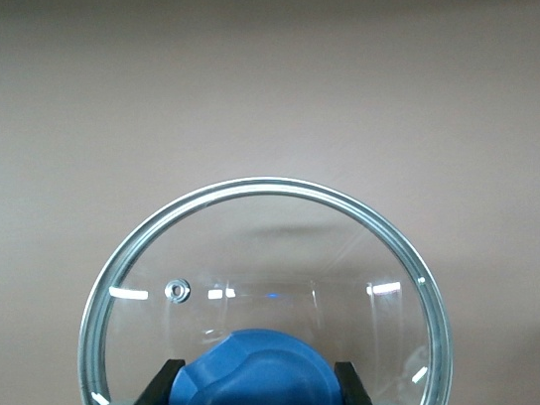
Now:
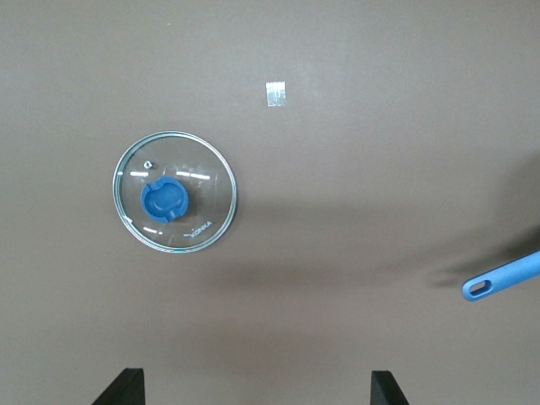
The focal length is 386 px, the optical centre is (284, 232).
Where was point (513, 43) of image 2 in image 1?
[467, 175]
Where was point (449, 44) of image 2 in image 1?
[370, 186]
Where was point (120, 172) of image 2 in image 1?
out of view
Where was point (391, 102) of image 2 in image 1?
[297, 276]
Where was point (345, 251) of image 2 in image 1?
out of view
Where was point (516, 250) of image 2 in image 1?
out of view
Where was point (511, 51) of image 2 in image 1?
[466, 186]
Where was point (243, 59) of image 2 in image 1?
[79, 236]
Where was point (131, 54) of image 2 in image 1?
out of view
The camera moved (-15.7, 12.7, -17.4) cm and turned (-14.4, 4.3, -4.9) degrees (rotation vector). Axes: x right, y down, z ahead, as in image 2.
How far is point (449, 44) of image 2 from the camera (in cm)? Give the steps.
Same point in image 1: (370, 186)
Lens distortion: small
With the camera's turn undone = (370, 186) rotated by (14.4, -4.3, 4.9) degrees = (352, 91)
Disparity in x = 352 - 449 = -97 px
Pixels from centre = 352 - 284 = 68 px
Depth = (focal length * move right - pixels from centre * move ahead) / disparity = (386 * (-15.7) - 68 * (-17.4)) / (-97) = (-6060.2 - (-1183.2)) / (-97) = -4877 / (-97) = 50.3 cm
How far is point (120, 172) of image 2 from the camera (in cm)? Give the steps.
Same point in image 1: out of view, so can't triangulate
Depth ≈ 53.2 cm
